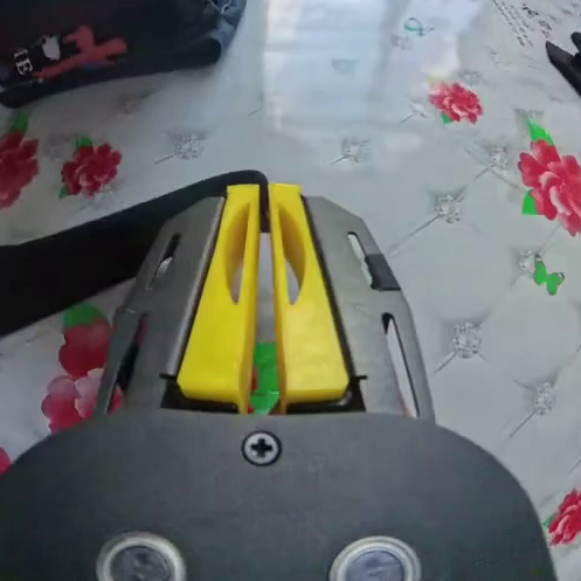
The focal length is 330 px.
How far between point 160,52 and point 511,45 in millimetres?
698

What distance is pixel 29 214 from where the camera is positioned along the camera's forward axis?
355mm

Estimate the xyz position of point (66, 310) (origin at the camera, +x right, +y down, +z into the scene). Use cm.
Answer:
(-25.7, 3.8, 33.2)

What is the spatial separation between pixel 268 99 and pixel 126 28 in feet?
0.786

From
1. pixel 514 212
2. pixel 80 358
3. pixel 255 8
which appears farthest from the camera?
pixel 255 8

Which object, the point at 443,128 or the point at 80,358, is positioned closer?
the point at 80,358

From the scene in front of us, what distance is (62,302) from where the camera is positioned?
13.04 inches

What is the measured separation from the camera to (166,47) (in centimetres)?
36.9

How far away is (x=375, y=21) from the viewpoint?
45.7 cm

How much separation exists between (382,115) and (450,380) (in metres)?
0.347

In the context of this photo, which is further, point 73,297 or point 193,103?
point 193,103

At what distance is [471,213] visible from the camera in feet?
1.246

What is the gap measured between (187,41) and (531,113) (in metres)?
0.587

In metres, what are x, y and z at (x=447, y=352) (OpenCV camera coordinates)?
(0.168, 0.073, 0.343)

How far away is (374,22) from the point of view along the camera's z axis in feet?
1.497

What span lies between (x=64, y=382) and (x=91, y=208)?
219 mm

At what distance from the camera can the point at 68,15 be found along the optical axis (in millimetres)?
261

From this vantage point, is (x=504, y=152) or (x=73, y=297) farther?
(x=504, y=152)

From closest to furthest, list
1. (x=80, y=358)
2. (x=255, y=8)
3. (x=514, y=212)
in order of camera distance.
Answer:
(x=80, y=358) → (x=514, y=212) → (x=255, y=8)

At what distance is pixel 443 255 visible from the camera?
0.366 meters

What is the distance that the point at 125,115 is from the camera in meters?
0.393

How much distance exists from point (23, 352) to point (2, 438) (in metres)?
0.120

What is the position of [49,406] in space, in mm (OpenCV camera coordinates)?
(-261, 151, 308)
